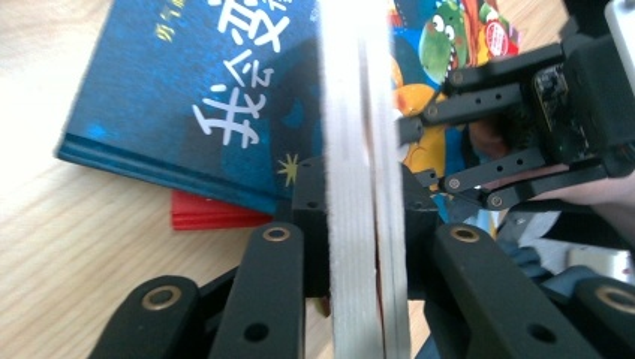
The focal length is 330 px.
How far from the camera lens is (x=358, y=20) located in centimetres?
7.4

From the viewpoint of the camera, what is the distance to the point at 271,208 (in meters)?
0.17

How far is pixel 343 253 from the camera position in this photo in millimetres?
72

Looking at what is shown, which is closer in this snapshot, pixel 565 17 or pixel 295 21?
pixel 295 21

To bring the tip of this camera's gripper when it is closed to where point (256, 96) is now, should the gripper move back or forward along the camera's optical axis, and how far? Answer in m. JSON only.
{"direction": "forward", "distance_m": 0.057}

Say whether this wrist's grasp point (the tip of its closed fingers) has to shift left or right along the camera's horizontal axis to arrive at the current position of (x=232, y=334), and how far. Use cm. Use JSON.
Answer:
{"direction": "left", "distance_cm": 2.3}

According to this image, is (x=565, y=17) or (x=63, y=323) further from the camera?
(x=565, y=17)

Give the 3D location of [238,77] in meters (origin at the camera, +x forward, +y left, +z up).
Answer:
(0.165, 0.040, 0.052)

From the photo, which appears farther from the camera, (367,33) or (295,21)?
(295,21)

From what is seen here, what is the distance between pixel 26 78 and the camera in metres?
0.15

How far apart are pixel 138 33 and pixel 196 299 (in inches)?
5.23

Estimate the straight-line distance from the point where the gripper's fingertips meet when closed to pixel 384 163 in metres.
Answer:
0.04

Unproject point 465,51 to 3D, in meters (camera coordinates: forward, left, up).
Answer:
(0.257, -0.117, 0.102)

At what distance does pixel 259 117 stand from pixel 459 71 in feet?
0.37

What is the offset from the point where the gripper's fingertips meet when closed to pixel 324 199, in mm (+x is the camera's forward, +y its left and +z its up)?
(-23, 8, -4)

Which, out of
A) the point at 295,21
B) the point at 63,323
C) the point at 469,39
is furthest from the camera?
the point at 469,39

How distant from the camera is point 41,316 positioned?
0.475 ft

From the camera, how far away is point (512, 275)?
0.06m

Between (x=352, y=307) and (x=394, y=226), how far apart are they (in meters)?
0.02

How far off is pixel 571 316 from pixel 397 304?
33mm

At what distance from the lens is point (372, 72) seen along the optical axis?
0.07 meters

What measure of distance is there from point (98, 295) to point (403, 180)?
0.15m

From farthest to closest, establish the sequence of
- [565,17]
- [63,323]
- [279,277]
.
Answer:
[565,17], [63,323], [279,277]

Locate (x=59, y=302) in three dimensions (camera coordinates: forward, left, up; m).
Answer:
(0.148, 0.119, -0.057)

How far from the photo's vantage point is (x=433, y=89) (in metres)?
0.24

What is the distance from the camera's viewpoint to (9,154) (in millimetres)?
142

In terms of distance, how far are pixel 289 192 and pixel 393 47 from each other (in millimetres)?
124
